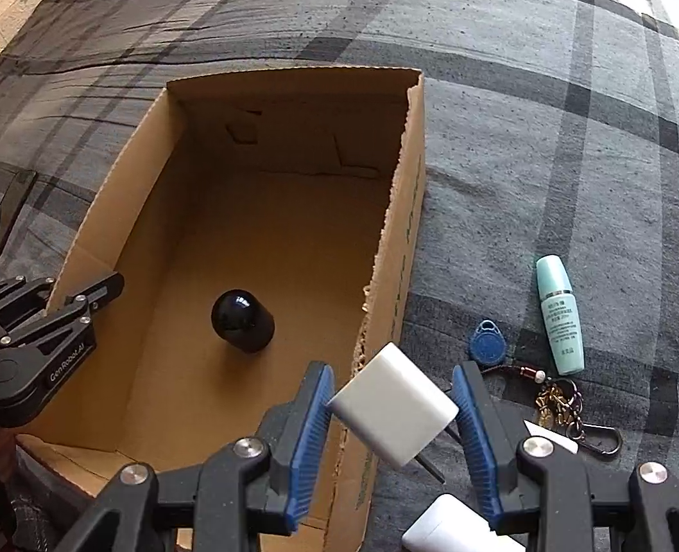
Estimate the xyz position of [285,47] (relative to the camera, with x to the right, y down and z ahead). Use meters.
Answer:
(-0.079, -0.295, 0.452)

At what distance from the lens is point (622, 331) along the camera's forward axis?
234 millimetres

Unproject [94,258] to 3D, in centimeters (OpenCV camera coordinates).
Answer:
(-17.5, -1.1, 24.2)

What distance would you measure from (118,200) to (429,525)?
30.3 cm

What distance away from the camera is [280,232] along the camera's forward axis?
327mm

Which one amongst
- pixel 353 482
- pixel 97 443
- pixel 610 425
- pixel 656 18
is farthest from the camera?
pixel 656 18

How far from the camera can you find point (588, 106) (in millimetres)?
331

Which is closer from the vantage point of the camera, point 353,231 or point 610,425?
point 610,425

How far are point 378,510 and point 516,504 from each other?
19.7 cm

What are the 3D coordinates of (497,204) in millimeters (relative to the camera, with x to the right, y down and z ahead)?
(127, -58, 300)

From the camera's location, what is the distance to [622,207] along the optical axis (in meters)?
0.278

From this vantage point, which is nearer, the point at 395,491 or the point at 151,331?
the point at 395,491

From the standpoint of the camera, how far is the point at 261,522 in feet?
0.214

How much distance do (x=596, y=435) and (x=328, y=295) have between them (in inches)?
8.73

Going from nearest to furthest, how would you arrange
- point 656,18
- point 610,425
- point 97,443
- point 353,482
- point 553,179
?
point 353,482
point 610,425
point 97,443
point 553,179
point 656,18

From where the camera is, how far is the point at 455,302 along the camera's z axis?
27.4 centimetres

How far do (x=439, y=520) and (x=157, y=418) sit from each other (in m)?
0.222

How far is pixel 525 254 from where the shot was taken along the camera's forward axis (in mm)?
280

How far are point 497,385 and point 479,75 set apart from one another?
324mm

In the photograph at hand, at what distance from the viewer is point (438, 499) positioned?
0.217 meters

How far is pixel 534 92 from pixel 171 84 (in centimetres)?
35.4

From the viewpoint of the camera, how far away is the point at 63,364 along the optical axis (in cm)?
16.9

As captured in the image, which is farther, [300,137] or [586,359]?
[300,137]
